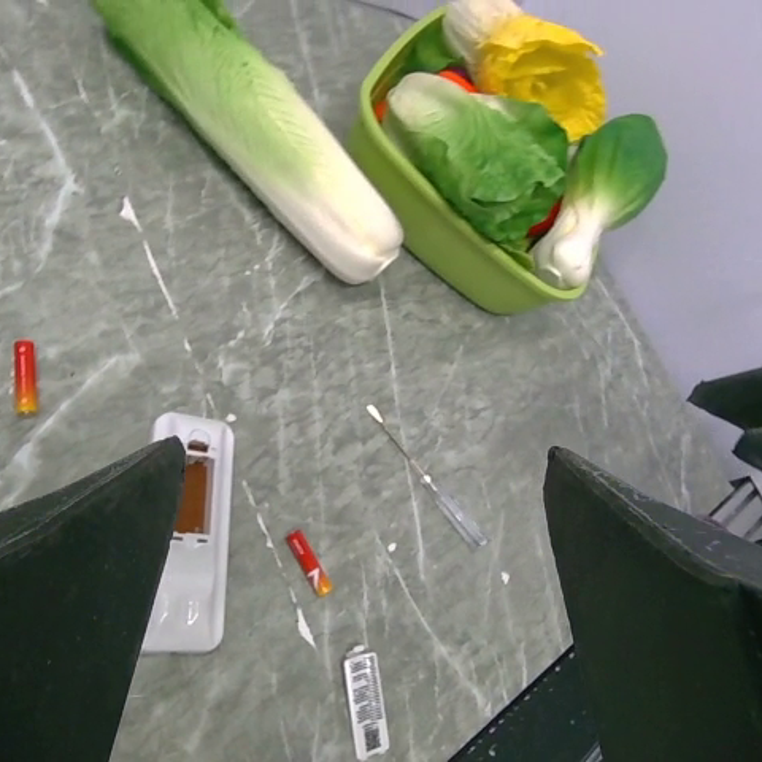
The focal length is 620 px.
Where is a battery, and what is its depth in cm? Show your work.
Pixel: (302, 551)
Opposite edges: (291, 532), (326, 593)
Span in pixels = sqrt((326 - 291)^2 + (593 - 532)^2) = 70 px
True span: about 4.3 cm
Depth = focal length * true span / span in pixels = 620 * 4.3 / 70 = 38.1 cm
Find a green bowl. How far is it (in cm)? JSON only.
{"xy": [443, 242], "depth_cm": 54.4}
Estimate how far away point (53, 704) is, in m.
0.092
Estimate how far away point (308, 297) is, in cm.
48.9
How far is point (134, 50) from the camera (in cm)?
45.6
